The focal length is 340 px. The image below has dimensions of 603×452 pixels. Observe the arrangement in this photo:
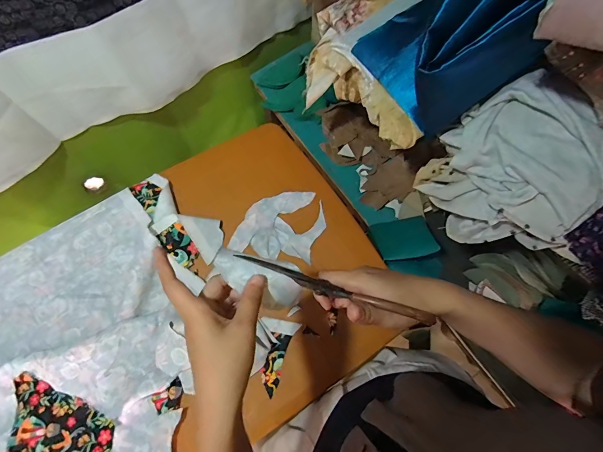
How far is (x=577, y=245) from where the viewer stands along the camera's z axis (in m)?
0.429

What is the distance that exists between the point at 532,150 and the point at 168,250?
540 millimetres

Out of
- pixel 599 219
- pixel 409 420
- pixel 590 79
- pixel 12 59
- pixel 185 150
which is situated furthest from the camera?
pixel 185 150

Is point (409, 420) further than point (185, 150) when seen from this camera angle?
No

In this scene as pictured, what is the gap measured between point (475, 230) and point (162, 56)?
0.672 meters

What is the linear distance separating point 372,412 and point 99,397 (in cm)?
40.9

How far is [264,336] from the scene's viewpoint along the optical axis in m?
0.537

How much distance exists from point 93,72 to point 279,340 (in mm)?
623

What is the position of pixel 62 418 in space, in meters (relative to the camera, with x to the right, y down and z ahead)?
(-0.362, 0.291, 0.500)

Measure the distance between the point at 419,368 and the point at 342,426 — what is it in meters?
0.135

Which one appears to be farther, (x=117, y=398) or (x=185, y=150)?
(x=185, y=150)

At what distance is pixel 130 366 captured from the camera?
1.674 ft

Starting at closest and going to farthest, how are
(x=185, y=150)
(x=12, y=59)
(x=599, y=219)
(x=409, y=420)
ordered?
(x=409, y=420) < (x=599, y=219) < (x=12, y=59) < (x=185, y=150)

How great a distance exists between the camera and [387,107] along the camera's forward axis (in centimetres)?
49.5

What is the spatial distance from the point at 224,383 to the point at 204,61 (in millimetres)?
749

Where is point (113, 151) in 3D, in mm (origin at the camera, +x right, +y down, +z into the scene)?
(-503, -200, 889)

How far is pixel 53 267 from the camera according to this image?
1.912 ft

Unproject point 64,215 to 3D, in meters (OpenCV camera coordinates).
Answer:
(-0.676, -0.030, 0.941)

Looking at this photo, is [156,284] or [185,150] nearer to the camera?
[156,284]

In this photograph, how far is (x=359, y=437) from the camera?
0.331 m

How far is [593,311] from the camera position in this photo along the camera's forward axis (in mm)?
431

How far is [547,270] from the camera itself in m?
0.643

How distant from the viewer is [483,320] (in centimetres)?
32.4
